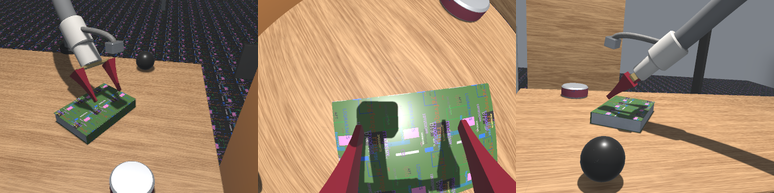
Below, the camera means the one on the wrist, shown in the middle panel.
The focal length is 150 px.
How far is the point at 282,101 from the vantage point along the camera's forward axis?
18.0cm

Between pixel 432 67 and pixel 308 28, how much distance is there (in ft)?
0.64

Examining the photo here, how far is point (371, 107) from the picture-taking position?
151mm

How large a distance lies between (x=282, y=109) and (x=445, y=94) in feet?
0.70

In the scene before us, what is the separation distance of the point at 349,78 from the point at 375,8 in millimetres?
113

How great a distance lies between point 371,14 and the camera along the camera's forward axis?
19.8 centimetres

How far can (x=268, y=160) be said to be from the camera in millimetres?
168

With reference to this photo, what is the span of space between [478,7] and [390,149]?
22.7cm

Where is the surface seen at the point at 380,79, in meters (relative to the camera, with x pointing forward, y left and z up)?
(0.185, 0.009, 0.020)

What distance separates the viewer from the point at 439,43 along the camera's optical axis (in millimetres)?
193

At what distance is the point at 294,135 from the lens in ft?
0.57

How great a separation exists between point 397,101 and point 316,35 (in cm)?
15.4

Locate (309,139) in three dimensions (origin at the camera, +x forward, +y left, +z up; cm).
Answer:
(17.4, 10.2, -5.6)

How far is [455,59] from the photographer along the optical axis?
0.19m

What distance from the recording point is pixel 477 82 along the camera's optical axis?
7.30 inches

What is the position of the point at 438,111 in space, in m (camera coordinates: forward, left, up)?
(0.150, -0.053, -0.016)

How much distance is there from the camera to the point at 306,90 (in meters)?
0.18
